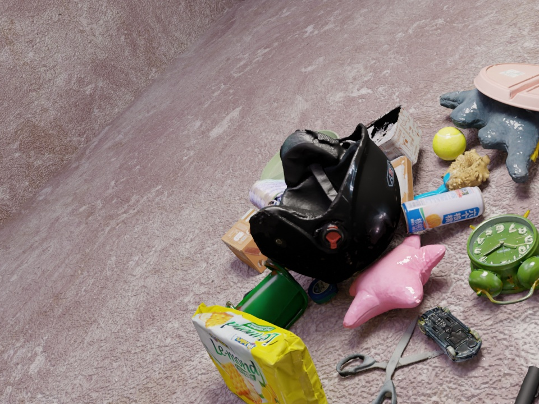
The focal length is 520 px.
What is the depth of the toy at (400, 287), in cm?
79.7
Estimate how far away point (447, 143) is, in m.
0.976
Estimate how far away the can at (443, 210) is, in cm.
86.5
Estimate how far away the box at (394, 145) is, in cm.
101.4
